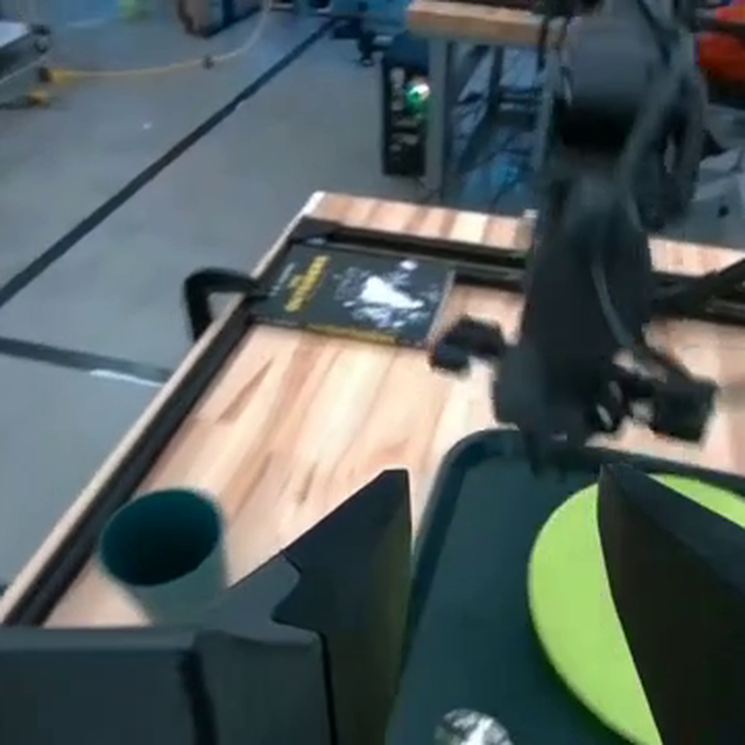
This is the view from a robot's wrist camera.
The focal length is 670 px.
Query: Left/right offset of the cup with respect to the end effector (inches)?
Result: left: 8.5 inches
Query: Where is the cup vertically relative to where my hand is pointing, in the wrist camera image (inches)?
Result: down: 8.7 inches
Query: how much further does the gripper need to advance to be level with the tray near <479, 669>
(Unit: inches)
Result: 11.6 inches
